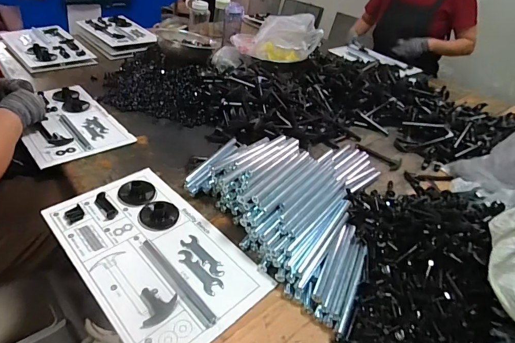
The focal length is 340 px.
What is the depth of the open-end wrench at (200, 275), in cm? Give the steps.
Opposite edges: (178, 251), (215, 294)
Physical span parallel to the image plane ≈ 9.0 cm
Span in pixels = √((215 − 178)² + (294 − 251)²) = 57 px
Distance from the camera = focal length × physical span ÷ span in pixels = 340 × 9.0 ÷ 57 = 53.7 cm
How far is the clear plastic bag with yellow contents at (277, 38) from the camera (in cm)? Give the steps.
Opposite edges: (230, 41), (323, 35)
Physical span parallel to the image plane ≈ 32.1 cm
Span in pixels = √((323 − 230)² + (41 − 35)²) = 93 px
Distance from the camera = focal length × physical span ÷ span in pixels = 340 × 32.1 ÷ 93 = 117.4 cm
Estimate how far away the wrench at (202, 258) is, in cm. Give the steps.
Opposite edges: (182, 239), (221, 277)
Physical span parallel to the image plane ≈ 8.8 cm
Span in pixels = √((221 − 182)² + (277 − 239)²) = 54 px
Distance from the camera = focal length × physical span ÷ span in pixels = 340 × 8.8 ÷ 54 = 55.4 cm
